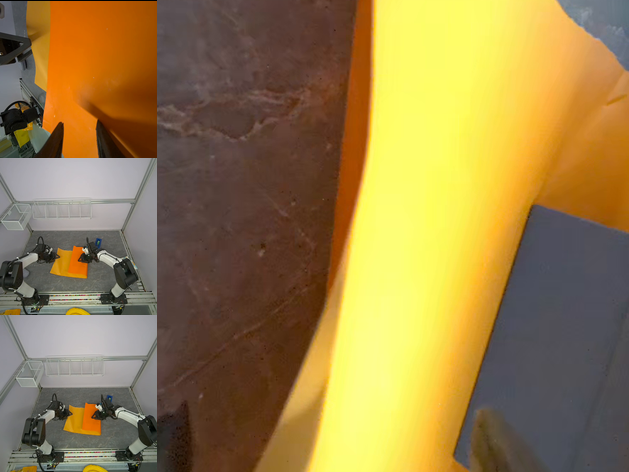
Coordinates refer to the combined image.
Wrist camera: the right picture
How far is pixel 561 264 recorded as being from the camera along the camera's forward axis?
9.33 inches

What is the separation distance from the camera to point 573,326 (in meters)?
0.23

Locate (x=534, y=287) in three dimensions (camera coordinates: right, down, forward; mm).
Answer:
(64, 20, 243)

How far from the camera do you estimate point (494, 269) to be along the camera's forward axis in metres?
0.24

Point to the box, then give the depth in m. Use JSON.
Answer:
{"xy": [582, 340], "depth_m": 0.232}

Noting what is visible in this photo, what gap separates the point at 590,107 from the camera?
26.3 cm

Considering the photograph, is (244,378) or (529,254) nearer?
(244,378)

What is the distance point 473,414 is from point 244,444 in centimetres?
13.7

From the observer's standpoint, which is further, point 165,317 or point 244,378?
point 244,378

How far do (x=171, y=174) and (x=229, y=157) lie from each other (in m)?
0.02

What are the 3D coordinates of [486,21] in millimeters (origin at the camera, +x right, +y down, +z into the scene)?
(33, -73, 173)

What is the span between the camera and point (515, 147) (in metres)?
0.22

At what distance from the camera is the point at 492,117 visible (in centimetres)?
19.5

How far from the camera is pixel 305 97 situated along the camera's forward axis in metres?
0.12

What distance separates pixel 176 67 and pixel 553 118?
186mm

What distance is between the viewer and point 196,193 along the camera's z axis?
0.11 metres

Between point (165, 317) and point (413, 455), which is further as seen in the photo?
point (413, 455)

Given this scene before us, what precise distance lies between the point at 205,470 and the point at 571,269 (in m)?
0.17
